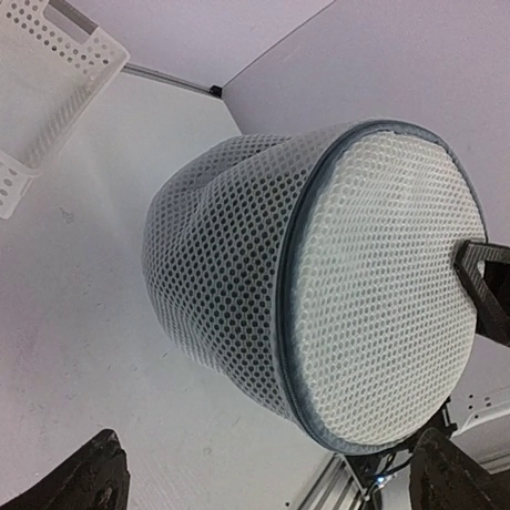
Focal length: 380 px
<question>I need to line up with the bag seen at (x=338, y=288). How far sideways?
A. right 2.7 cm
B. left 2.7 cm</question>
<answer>A</answer>
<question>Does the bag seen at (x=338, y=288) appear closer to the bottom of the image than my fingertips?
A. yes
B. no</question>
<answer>B</answer>
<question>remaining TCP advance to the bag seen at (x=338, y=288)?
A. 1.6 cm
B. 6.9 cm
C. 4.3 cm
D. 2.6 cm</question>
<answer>B</answer>
